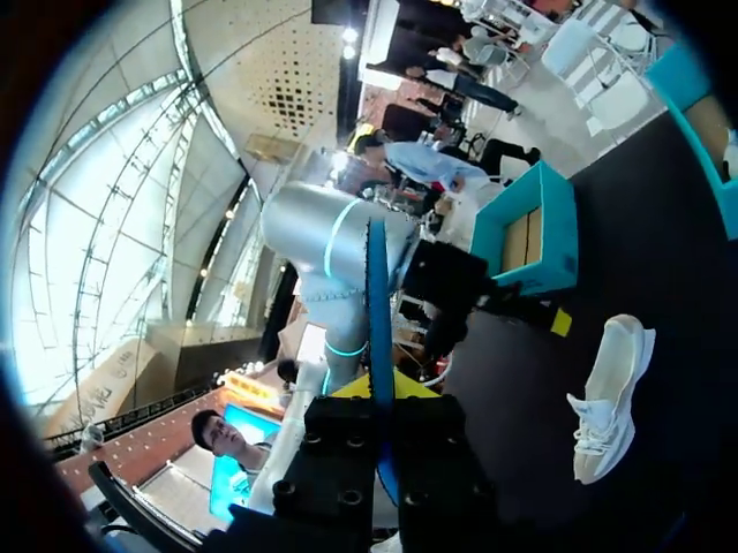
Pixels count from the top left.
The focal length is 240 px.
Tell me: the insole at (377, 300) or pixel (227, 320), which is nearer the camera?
insole at (377, 300)
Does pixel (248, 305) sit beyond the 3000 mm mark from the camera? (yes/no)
Yes.
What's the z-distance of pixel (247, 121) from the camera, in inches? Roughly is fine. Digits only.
186
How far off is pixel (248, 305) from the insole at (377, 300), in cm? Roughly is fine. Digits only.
739
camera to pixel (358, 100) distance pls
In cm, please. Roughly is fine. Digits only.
532
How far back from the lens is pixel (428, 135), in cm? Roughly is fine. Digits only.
539
